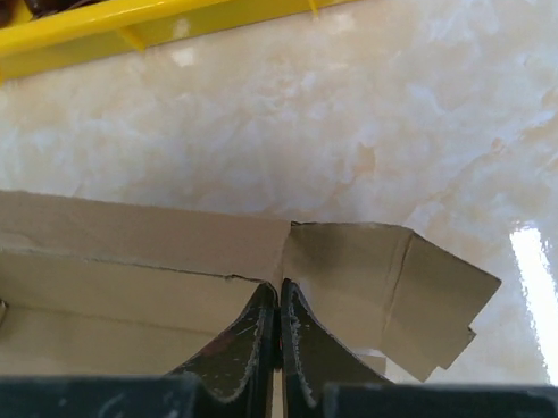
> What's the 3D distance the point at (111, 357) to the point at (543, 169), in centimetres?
The distance is about 27.1 cm.
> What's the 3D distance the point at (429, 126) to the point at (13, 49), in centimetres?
The distance is about 26.6 cm.
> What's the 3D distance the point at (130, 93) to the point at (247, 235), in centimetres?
The distance is about 23.0 cm.
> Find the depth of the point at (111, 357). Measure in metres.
Approximately 0.251 m.
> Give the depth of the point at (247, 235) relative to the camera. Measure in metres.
It's about 0.145 m away.
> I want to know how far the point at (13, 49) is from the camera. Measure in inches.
Close to 11.4 in.
